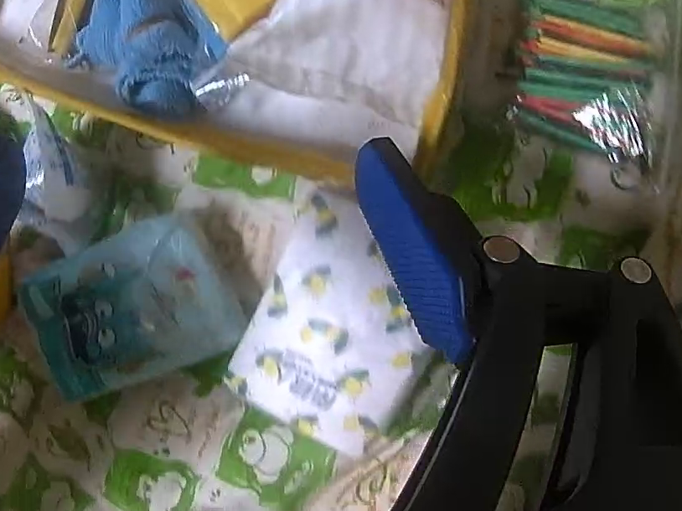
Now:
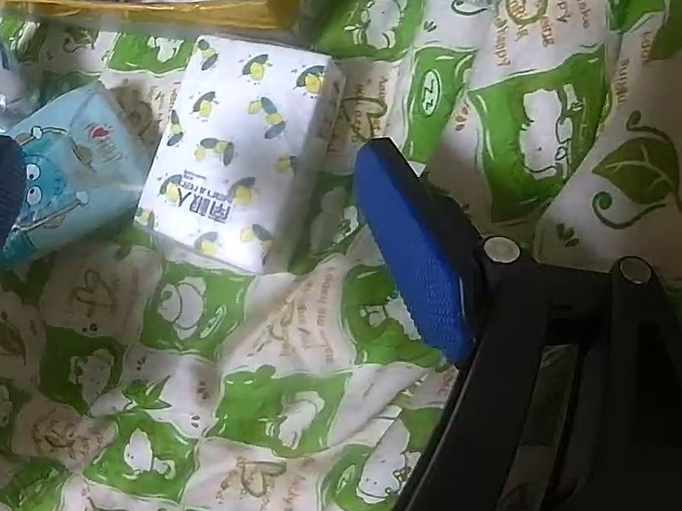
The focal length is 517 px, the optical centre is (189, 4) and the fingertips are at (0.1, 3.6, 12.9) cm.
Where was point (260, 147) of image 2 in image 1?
[379, 340]
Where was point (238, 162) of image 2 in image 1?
[351, 351]
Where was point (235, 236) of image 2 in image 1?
[338, 424]
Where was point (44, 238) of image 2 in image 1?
[117, 379]
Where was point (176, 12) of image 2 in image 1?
[289, 157]
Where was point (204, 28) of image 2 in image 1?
[324, 185]
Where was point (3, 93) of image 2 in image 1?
[67, 212]
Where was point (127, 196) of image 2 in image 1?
[214, 349]
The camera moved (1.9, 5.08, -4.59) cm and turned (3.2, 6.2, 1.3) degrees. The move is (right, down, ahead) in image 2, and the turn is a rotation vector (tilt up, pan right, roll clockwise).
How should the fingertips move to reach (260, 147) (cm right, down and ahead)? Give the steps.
Same point in image 1: (379, 340)
Lens distortion: too large to triangulate
Depth by eye: about 15.7 cm
Right of the camera: about 2.2 cm
Down from the camera: about 4.5 cm
From the fingertips = (right, down, depth) - fingertips = (2.2, 4.5, 15.7) - (0.1, 3.6, 12.9) = (2.1, 0.9, 2.8) cm
Between the fingers? no
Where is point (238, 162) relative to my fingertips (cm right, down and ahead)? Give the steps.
Same point in image 1: (351, 351)
Lens distortion: too large to triangulate
Depth by eye: about 15.8 cm
Right of the camera: about 1.5 cm
Down from the camera: about 5.0 cm
From the fingertips = (right, down, depth) - fingertips = (1.5, 5.0, 15.8) - (0.1, 3.6, 12.9) = (1.4, 1.4, 2.9) cm
Between the fingers? no
